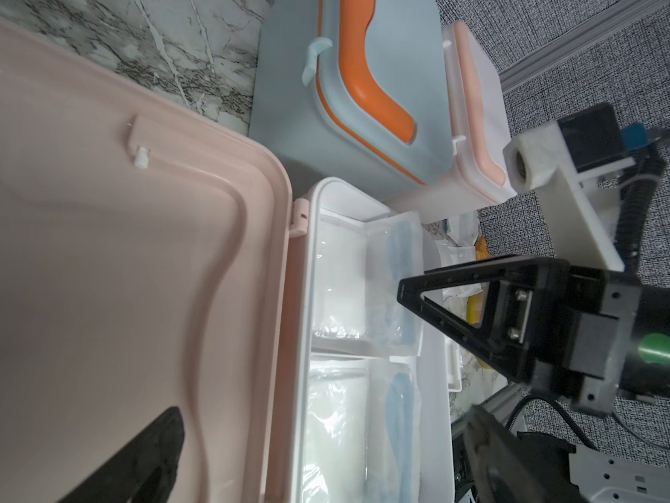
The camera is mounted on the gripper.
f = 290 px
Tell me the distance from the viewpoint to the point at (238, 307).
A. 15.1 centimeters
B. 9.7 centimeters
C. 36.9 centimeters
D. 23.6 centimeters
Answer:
A.
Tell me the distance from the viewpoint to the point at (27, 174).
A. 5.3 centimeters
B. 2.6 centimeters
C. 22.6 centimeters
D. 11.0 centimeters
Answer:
D.
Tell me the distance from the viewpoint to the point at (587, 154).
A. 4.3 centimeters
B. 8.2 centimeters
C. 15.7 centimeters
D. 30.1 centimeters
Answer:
C.
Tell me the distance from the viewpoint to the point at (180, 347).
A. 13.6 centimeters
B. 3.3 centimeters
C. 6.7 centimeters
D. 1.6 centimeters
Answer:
A.
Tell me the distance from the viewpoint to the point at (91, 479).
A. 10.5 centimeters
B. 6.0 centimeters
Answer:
B.
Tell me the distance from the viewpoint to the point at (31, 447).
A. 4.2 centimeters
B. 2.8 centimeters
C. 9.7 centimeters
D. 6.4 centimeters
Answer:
C.
